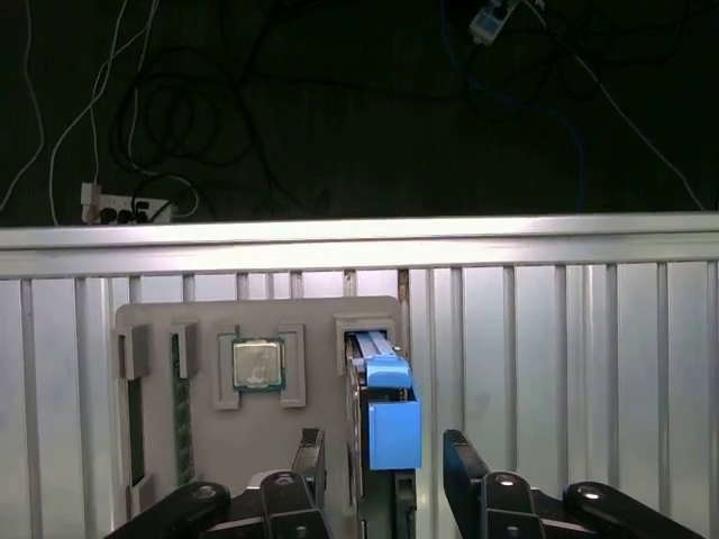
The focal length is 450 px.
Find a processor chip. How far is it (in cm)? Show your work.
Pixel: (258, 364)
Edges: (258, 339), (258, 390)
Apparent size = 390 - 339 = 51 px
Physical size: about 3.6 cm
Depth = focal length * physical size / apparent size = 450 * 3.6 / 51 = 31.8 cm
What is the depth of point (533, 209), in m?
1.18
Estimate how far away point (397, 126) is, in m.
1.16
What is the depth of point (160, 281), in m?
0.33
